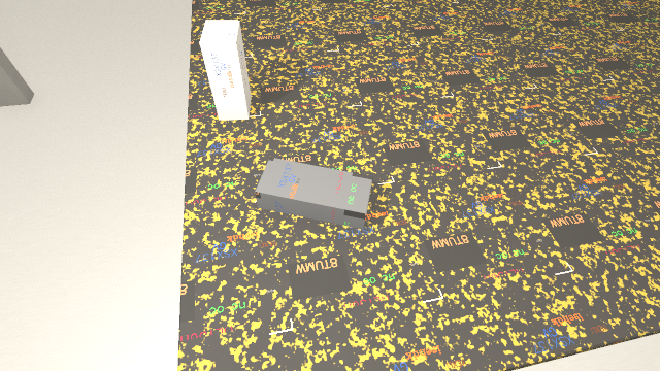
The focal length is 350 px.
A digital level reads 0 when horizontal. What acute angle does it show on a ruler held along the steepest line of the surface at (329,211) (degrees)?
89°
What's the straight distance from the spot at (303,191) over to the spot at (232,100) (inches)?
8.6 inches
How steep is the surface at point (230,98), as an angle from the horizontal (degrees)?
90°
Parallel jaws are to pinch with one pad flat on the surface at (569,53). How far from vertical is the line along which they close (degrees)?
0°
